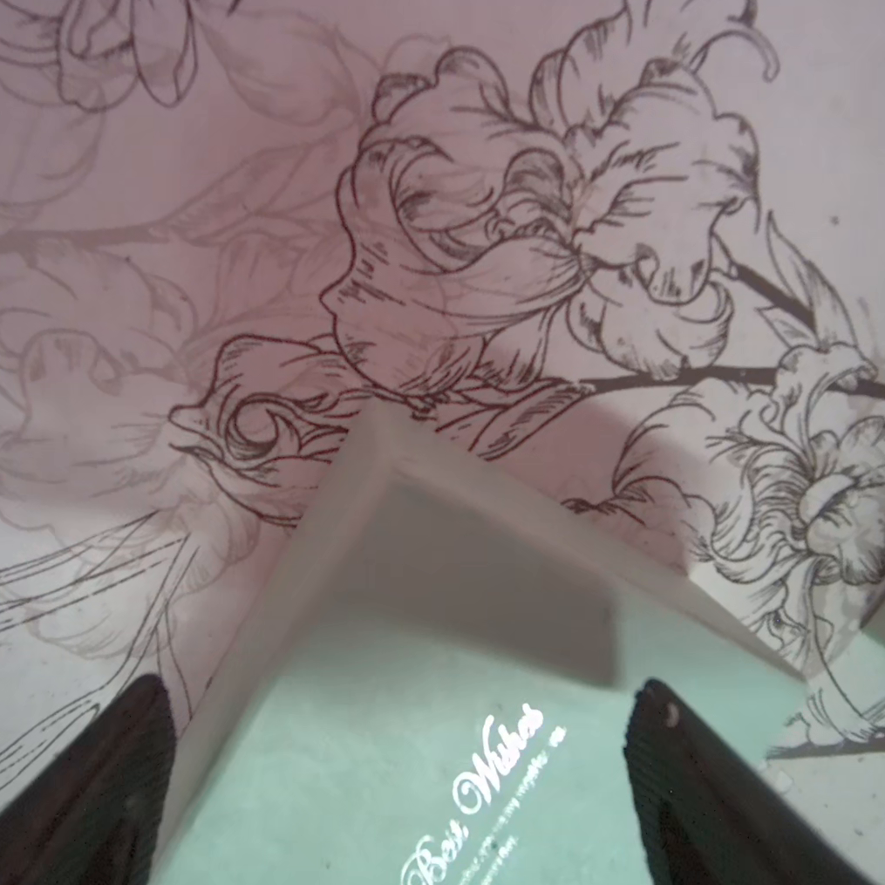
(1) What move in the plane normal to the approach direction makes the tool tip face the mint box at column 399, row 769 head-on? Answer in a sentence.
Solution: Relative to where the gripper currently aims, the mint box at column 399, row 769 lies 0.1 centimeters left and 1.2 centimeters down.
(2) how far away is the mint box at column 399, row 769 from the camera in this shot
Answer in a sentence.
Solution: The range from the camera to the mint box at column 399, row 769 is 9.9 centimeters.
